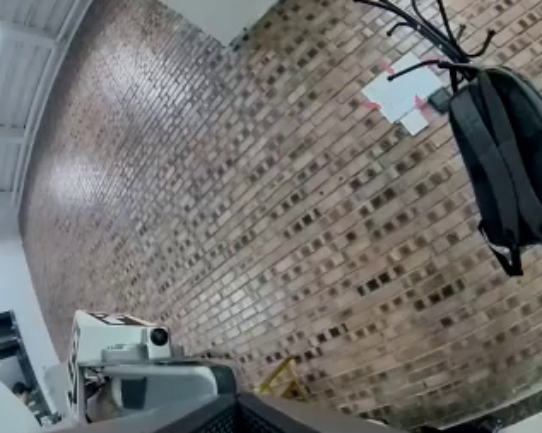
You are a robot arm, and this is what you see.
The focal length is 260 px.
Operator: how far away is the point at [135, 149] from the camera in this shot
[m]
Robot: 2.00
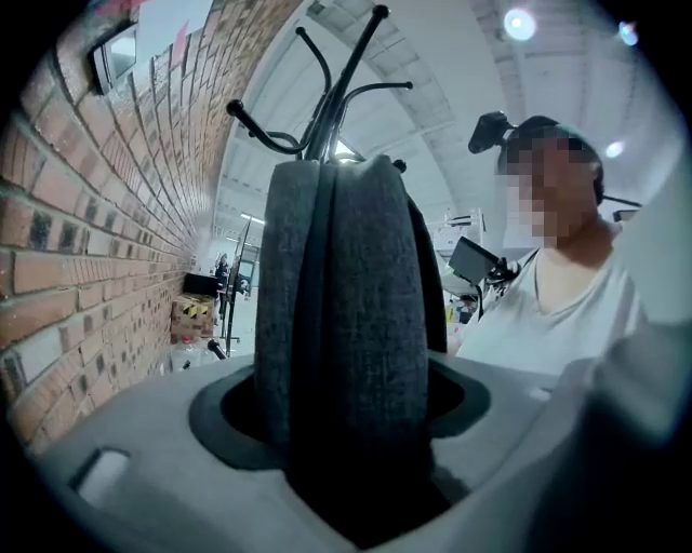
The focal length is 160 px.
Operator: how far away is the point at [431, 217] from the camera in this shot
[m]
Robot: 3.02
